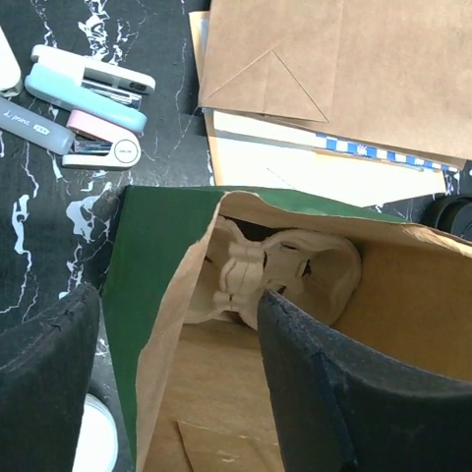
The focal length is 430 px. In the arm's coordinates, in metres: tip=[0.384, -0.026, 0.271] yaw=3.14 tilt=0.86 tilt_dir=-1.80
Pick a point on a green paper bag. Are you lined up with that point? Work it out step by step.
Green paper bag: pixel (449, 309)
Spot straight below the gripper: (176, 290)
Error right in the image ≈ 0.203 m
Error up in the image ≈ -0.033 m
Image right, in the arm's axes = (cos(yaw), sin(yaw)) = (cos(3.14), sin(3.14)) = (-1.000, 0.002)
Image up, in the arm's axes = (-sin(yaw), cos(yaw)) = (-0.002, -1.000)
Move = error right × image right + error up × image up = 0.203 × (-1.000, 0.002) + (-0.033) × (-0.002, -1.000) = (-0.203, 0.033) m
New position = tip + move = (0.384, -0.026) + (-0.203, 0.033) = (0.181, 0.007) m
Length of the move = √((-0.203)² + 0.033²) = 0.206 m
Lined up (within 0.02 m)? 0.206 ≥ 0.02, so no
